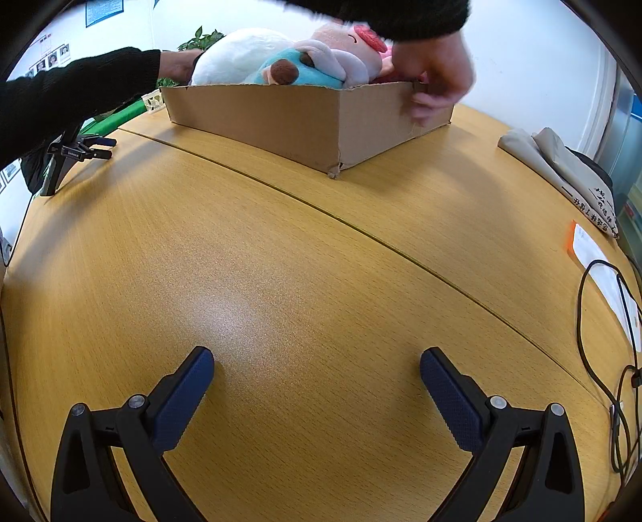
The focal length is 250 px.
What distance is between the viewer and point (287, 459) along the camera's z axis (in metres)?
0.09

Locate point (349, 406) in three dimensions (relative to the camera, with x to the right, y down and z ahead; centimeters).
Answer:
(1.4, 5.6, 10.0)

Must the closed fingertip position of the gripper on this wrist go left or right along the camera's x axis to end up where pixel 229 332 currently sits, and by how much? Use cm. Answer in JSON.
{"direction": "left", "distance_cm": 4.7}

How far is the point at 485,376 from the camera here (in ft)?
0.34

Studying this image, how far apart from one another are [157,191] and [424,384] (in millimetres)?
276

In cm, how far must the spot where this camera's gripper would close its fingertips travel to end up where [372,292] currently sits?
4.1

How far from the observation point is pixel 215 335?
0.12 meters

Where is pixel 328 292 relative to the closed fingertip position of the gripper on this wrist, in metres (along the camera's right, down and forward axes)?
(0.004, -0.029, 0.006)

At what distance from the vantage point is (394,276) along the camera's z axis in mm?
142

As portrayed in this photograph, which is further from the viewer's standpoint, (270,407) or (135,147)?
(135,147)

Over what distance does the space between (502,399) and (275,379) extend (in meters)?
0.10

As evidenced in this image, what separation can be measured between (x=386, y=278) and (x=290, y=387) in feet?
0.26

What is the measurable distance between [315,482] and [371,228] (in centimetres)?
15.3

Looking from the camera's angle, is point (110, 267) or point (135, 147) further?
point (135, 147)

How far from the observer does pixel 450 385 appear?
3.06 inches

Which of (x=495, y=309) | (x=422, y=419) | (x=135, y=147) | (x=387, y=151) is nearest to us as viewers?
(x=422, y=419)

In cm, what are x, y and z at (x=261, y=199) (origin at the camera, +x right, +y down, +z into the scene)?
(-4.5, -6.3, 18.7)

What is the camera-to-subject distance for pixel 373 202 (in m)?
0.18

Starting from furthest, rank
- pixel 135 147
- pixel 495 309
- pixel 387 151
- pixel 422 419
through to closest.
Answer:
1. pixel 135 147
2. pixel 387 151
3. pixel 495 309
4. pixel 422 419

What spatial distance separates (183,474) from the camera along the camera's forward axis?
0.07 metres

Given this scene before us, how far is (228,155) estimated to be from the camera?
242 millimetres

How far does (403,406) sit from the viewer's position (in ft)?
0.32

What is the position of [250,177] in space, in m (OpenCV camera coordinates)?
(-0.063, -0.094, 0.211)

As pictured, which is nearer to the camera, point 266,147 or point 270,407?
point 270,407

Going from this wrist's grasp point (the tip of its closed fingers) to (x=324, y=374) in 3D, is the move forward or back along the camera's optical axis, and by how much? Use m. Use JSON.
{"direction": "back", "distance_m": 0.020}

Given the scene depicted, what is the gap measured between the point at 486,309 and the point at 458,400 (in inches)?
3.27

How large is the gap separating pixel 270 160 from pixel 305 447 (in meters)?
0.24
